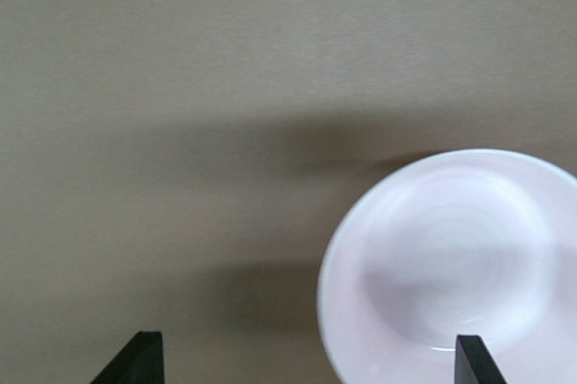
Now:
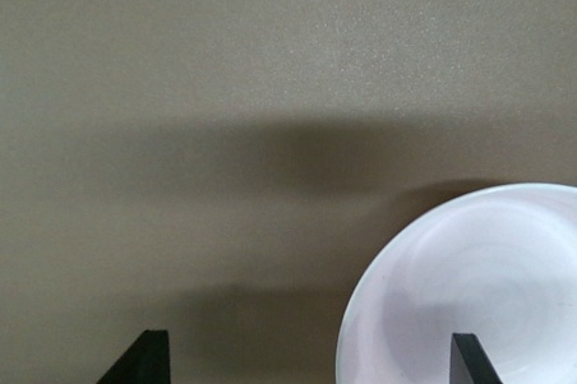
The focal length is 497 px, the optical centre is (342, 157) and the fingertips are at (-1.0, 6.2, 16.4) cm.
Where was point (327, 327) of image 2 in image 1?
[313, 287]
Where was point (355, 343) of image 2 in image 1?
[338, 297]
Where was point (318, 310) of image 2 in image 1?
[304, 274]
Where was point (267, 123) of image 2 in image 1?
[257, 109]
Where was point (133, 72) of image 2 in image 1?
[139, 69]
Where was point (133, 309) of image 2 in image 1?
[139, 286]
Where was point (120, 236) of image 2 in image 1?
[128, 221]
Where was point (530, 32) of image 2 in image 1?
[480, 22]
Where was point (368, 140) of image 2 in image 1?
[345, 122]
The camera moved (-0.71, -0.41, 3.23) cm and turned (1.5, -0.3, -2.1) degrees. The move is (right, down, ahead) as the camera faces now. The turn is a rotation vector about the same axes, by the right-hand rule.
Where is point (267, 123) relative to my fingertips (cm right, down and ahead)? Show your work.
Match in image 1: (257, 109)
Lens distortion: small
With the camera's turn undone = (257, 109) rotated by (-1.5, 0.3, 2.1) degrees = (261, 119)
Parallax in x = 261 - 267 = -6 px, too small to triangulate
Depth by eye ~ 19.6 cm
Right of the camera = (x - centre x) * depth / focal length = (267 - 342) * 19.6 / 497 = -3.0 cm
Down from the camera = (y - centre y) * depth / focal length = (123 - 157) * 19.6 / 497 = -1.3 cm
Offset = (right, down, depth) - fingertips = (-3.0, -1.3, 19.6) - (-1.0, 6.2, 16.4) = (-2.0, -7.5, 3.2) cm
If I closed now, would that point be between the fingertips? no
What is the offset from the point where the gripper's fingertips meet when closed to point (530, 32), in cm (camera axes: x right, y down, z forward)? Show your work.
Match in image 1: (480, 22)
Lens distortion: small
With the camera's turn undone = (480, 22) rotated by (-1.5, 0.3, 2.1) degrees = (486, 41)
Parallax in x = 486 - 530 = -44 px
Pixels from centre = 486 - 342 = 144 px
Depth = (focal length * move right - pixels from centre * move ahead) / parallax = (497 * (-0.71) - 144 * 3.23) / (-44) = (-352.87 - 465.12) / (-44) = -817.99 / (-44) = 18.6 cm
Right of the camera = (x - centre x) * depth / focal length = (530 - 342) * 18.6 / 497 = 7.0 cm
Down from the camera = (y - centre y) * depth / focal length = (32 - 157) * 18.6 / 497 = -4.7 cm
Offset = (right, down, depth) - fingertips = (7.0, -4.7, 18.6) - (-1.0, 6.2, 16.4) = (8.0, -10.9, 2.2) cm
If I closed now, would that point be between the fingertips? no
